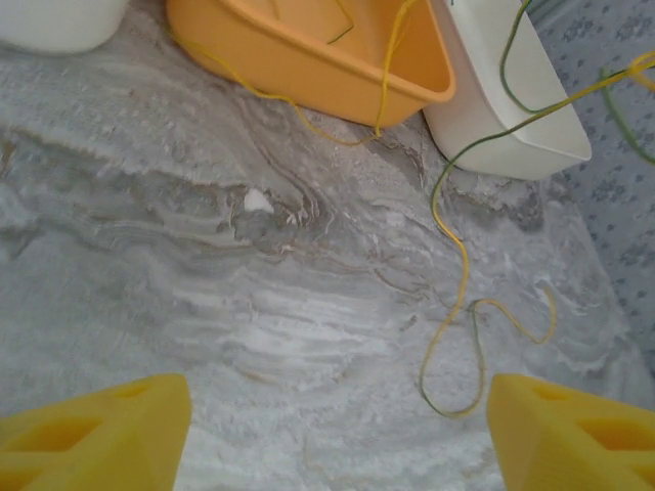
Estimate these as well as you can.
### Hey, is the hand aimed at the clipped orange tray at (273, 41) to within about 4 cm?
No.

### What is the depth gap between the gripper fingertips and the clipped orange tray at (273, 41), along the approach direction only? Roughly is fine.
In the pointing direction, the distance still to close between the jaws and the clipped orange tray at (273, 41) is 21 cm.

